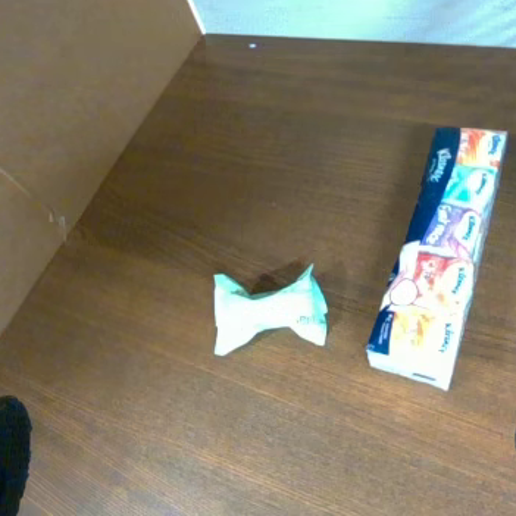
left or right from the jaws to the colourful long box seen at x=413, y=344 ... Right.
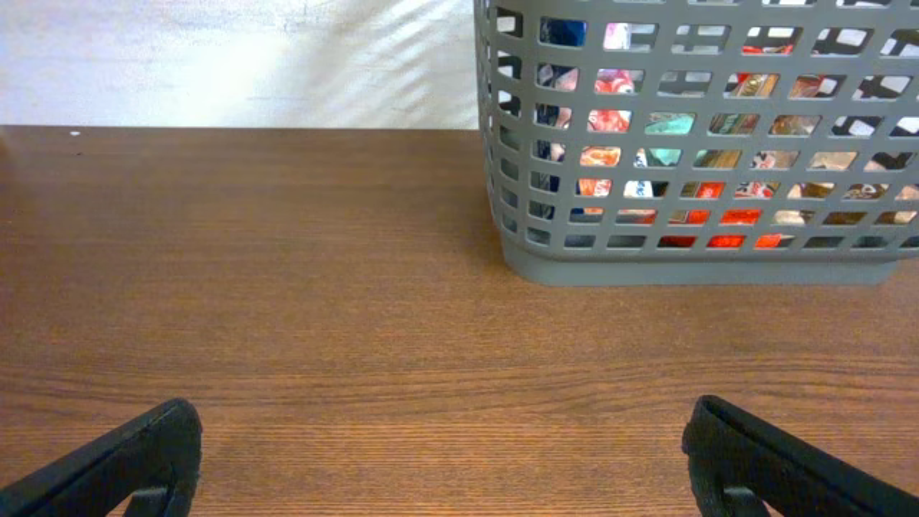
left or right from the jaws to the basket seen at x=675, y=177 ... Right.
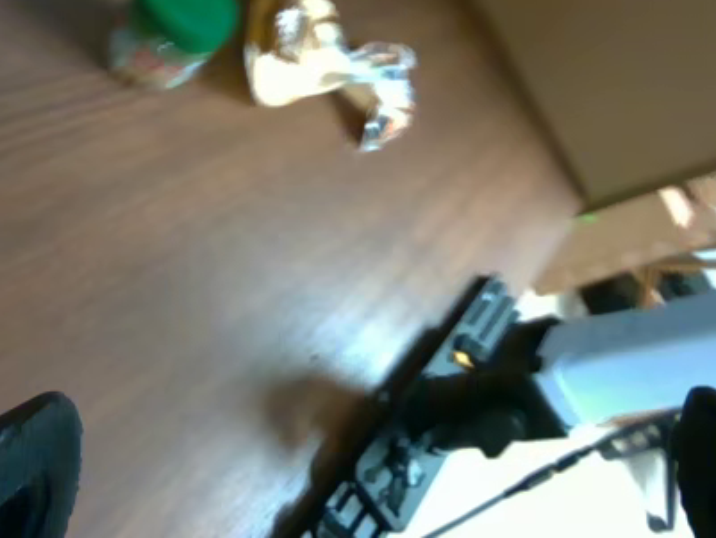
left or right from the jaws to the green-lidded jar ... Left.
